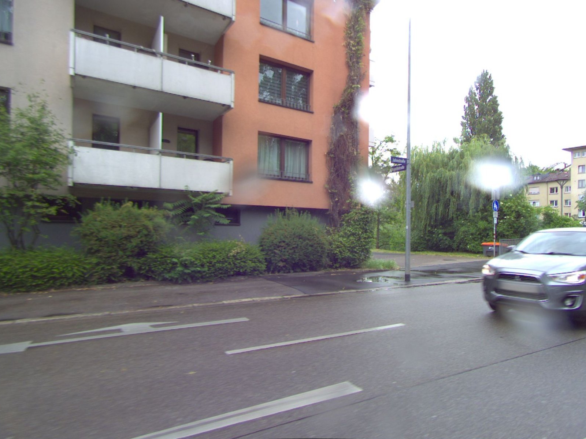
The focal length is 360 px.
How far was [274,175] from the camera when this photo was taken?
14.0 m

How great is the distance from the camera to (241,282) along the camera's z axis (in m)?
10.5

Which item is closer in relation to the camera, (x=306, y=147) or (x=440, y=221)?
(x=306, y=147)

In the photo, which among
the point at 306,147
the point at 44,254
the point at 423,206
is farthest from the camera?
the point at 423,206

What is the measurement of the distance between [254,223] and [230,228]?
0.93 metres

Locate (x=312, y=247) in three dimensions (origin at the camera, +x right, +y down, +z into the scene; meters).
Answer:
(0.69, 0.91, 12.20)

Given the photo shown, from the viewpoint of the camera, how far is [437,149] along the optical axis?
25.2m

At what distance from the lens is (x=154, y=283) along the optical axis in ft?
32.3

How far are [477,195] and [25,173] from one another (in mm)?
22887

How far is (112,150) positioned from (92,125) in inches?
96.1

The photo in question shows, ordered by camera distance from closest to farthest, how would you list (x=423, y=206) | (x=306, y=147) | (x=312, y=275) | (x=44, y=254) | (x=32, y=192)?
(x=32, y=192) → (x=44, y=254) → (x=312, y=275) → (x=306, y=147) → (x=423, y=206)

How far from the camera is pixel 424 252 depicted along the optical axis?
21.8 meters

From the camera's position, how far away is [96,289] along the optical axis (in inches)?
351

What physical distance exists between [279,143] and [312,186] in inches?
82.2

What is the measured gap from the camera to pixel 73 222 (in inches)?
428

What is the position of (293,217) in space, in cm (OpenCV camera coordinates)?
(5, -8, 1256)

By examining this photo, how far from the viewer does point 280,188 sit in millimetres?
13876

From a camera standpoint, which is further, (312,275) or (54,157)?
(312,275)

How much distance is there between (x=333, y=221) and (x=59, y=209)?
31.1ft

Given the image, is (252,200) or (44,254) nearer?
(44,254)

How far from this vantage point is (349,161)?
15280mm

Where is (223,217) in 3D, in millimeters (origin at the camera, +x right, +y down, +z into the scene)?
(-2537, -69, 13527)

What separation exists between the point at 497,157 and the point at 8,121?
23367 mm
